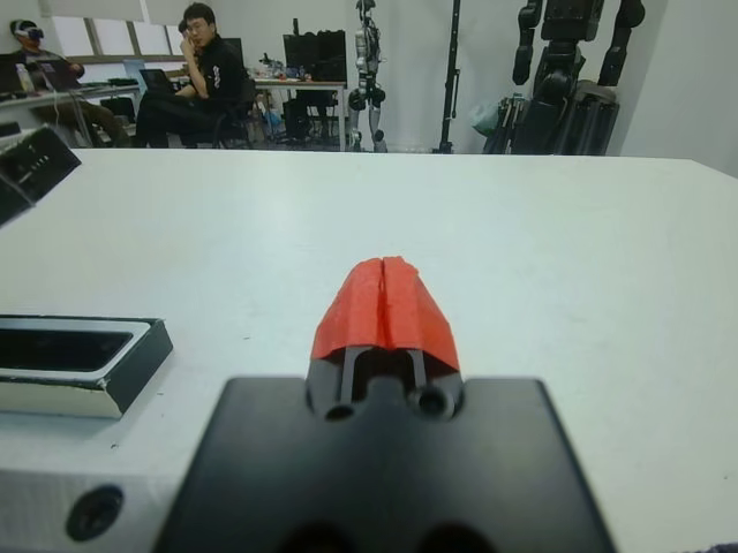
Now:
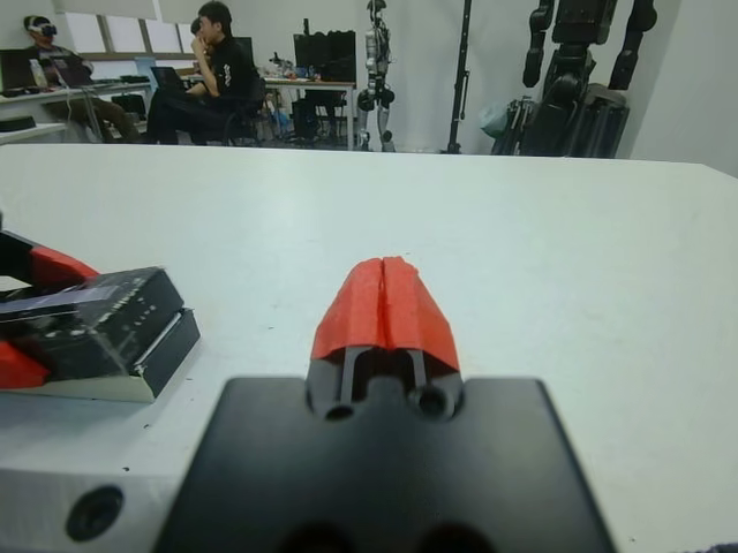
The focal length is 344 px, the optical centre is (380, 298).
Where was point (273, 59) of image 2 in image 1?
[263, 59]
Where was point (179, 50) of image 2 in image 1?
[168, 52]
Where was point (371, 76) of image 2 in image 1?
[362, 75]
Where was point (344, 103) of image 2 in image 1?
[335, 102]
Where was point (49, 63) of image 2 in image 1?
[35, 68]
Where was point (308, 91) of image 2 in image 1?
[299, 91]
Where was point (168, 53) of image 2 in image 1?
[157, 55]
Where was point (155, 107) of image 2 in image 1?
[144, 110]
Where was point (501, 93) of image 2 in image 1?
[491, 91]
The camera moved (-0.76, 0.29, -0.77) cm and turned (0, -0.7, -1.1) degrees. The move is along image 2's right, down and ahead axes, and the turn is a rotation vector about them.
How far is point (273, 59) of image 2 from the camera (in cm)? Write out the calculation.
In image 1: (263, 59)
Lens distortion: small
With the camera's turn undone = (263, 59) rotated by (0, 0.7, 1.1) degrees = (272, 58)
Parallax in x = 272 − 273 = -1 px, too small to triangulate
Depth ≈ 278.5 cm
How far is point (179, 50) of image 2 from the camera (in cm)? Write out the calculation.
In image 1: (168, 52)
Lens distortion: small
With the camera's turn undone = (168, 52) rotated by (0, 0.7, 1.1) degrees = (178, 50)
Parallax in x = 178 − 179 = -1 px, too small to triangulate
Depth ≈ 311.9 cm
